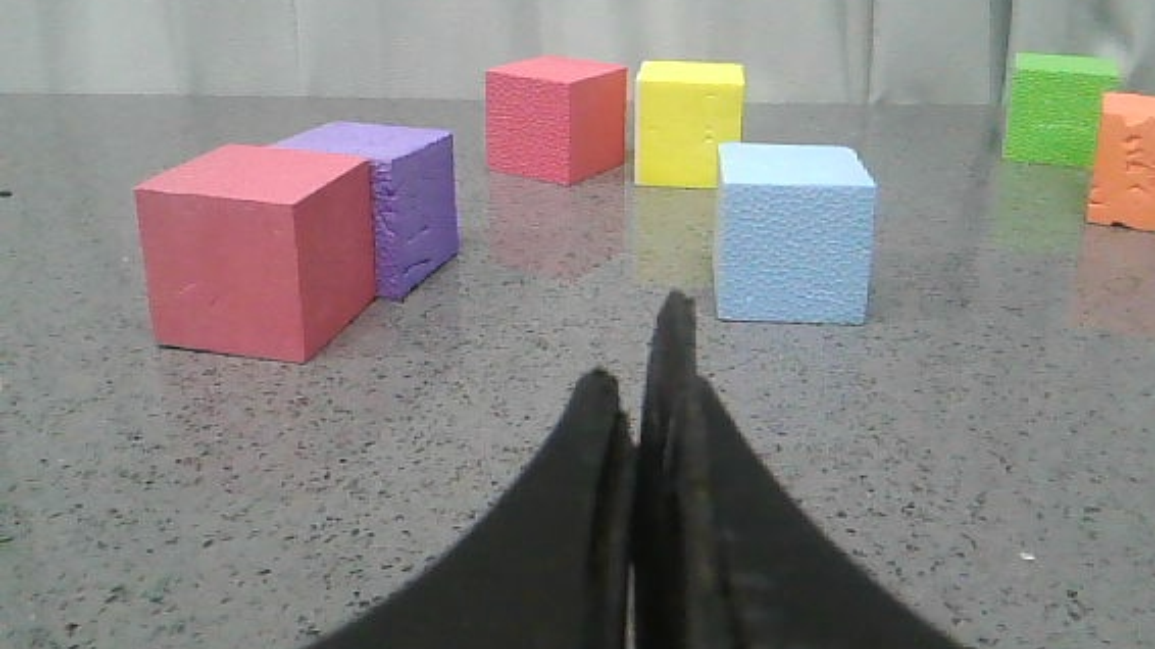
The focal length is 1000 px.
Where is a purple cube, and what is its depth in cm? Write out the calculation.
Position in the image: (388, 201)
Opposite edges: (352, 123), (447, 261)
Size in pixels = √((447 - 352)² + (261 - 123)²) = 168 px
Physical size ≈ 7.4 cm
Depth = focal length × physical size / size in pixels = 1000 × 7.4 / 168 = 44.0 cm
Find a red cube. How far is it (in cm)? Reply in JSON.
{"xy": [256, 247], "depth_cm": 34.8}
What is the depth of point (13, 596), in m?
0.244
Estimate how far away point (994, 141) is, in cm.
68.9
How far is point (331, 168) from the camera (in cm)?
37.9
